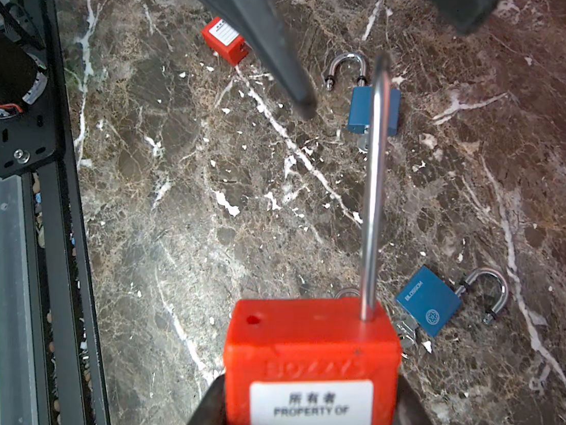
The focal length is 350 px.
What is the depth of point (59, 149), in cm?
36.0
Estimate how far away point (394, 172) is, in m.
0.310
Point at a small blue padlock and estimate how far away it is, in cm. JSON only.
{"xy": [358, 104], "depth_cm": 31.9}
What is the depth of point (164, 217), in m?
0.326
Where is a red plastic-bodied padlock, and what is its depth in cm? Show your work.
Pixel: (225, 40)
Endpoints: (208, 24), (242, 58)
Size in pixels = sqrt((242 - 208)**2 + (58 - 24)**2) = 48 px
Actual size ~ 4.9 cm
Distance from the camera = focal length * actual size / size in pixels = 350 * 4.9 / 48 = 35.7 cm
